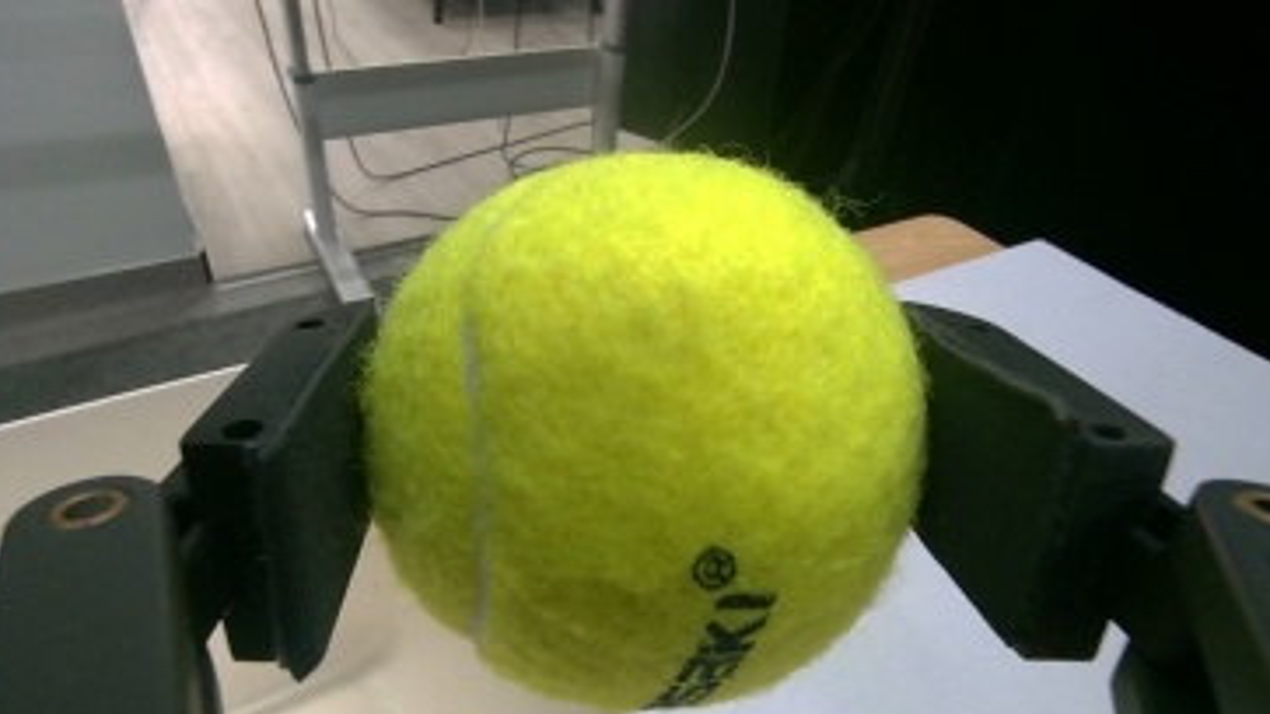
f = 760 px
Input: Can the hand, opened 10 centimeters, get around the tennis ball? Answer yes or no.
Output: Yes
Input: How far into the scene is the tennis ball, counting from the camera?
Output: Approx. 7.6 centimeters
